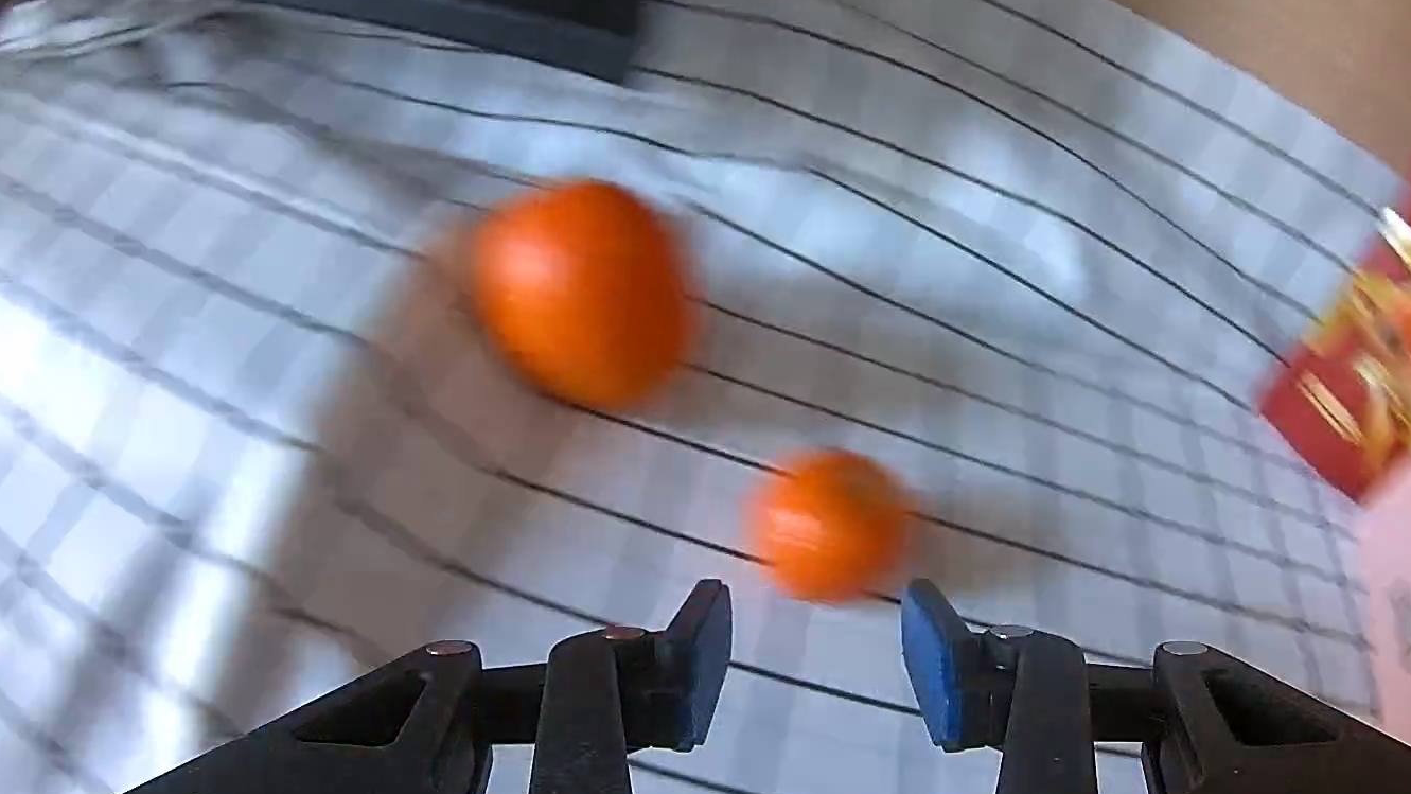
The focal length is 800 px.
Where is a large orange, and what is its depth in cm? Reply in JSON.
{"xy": [583, 287], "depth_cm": 23.0}
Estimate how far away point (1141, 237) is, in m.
0.369
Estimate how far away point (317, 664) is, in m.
0.168
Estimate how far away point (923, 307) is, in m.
0.355
